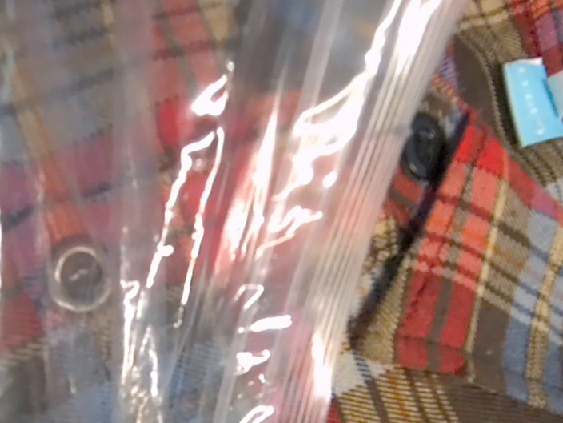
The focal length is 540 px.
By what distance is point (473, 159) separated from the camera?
0.477 ft

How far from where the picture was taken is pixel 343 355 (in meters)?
0.126

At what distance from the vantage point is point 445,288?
13.3 cm

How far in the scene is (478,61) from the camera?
0.160m

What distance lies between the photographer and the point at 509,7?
0.170 m

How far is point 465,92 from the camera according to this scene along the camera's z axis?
6.19 inches

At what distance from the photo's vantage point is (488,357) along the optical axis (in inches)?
5.65

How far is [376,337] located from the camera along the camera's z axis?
0.125 metres
